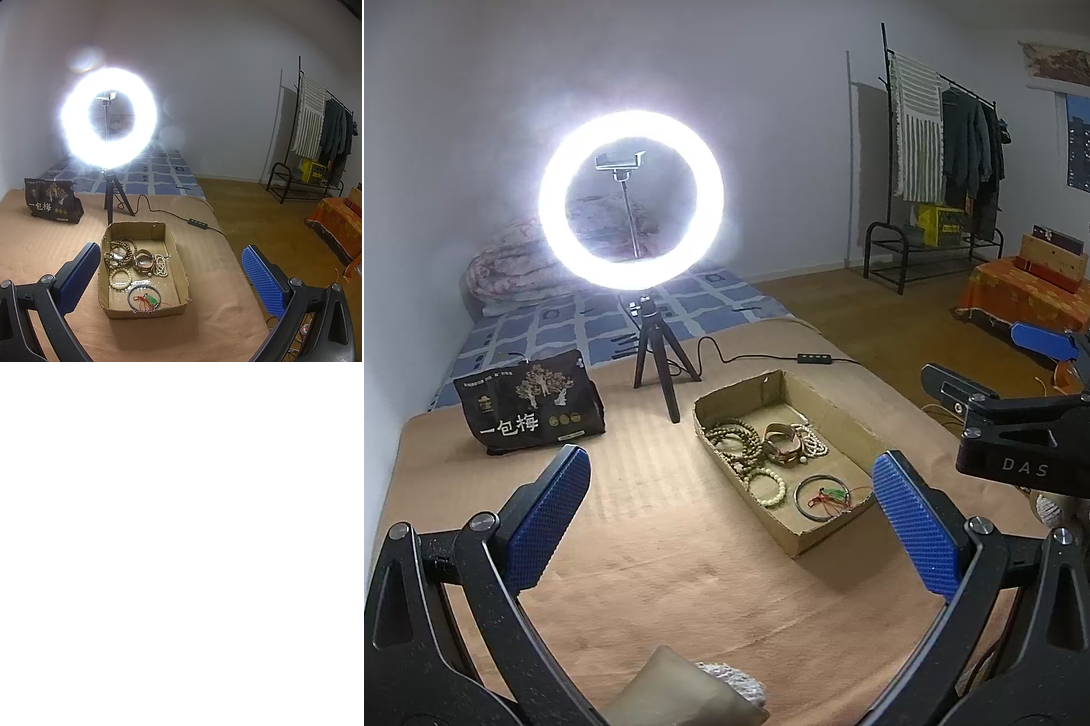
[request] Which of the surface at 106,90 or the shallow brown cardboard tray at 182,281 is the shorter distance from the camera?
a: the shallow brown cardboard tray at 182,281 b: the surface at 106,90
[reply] a
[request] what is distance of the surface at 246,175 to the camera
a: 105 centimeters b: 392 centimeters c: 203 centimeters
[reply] c
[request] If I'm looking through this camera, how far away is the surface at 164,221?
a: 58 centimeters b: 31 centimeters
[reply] a
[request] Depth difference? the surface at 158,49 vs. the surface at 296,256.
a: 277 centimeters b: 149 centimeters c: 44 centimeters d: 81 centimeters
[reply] c
